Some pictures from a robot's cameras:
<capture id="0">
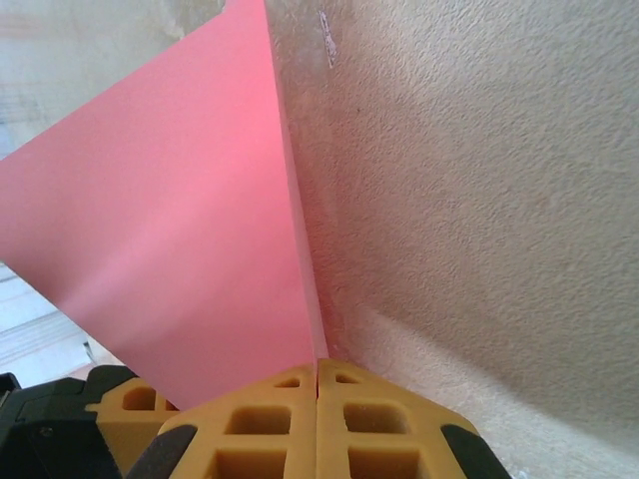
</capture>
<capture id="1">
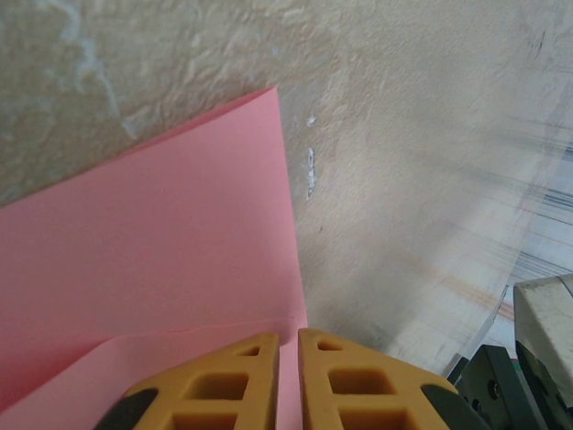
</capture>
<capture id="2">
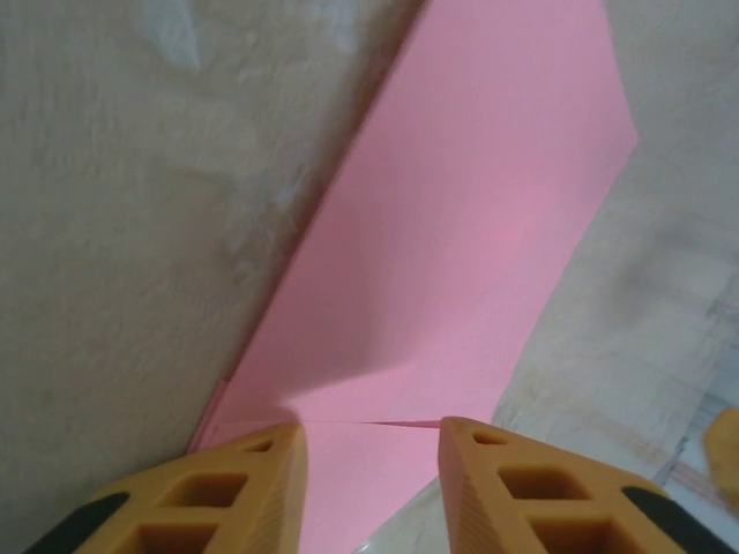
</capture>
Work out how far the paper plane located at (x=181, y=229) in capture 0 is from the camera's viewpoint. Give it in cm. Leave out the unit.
10.0
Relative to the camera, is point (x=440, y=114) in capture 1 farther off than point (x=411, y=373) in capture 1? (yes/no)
yes
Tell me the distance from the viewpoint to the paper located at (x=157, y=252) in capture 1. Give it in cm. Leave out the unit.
5.8
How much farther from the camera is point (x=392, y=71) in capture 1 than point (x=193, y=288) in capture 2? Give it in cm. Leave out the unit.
2.2
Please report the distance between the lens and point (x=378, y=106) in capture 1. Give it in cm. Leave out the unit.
9.1
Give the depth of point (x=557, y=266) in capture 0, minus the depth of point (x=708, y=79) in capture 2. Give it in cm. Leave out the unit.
-9.4
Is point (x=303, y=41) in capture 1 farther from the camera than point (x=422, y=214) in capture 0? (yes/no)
no
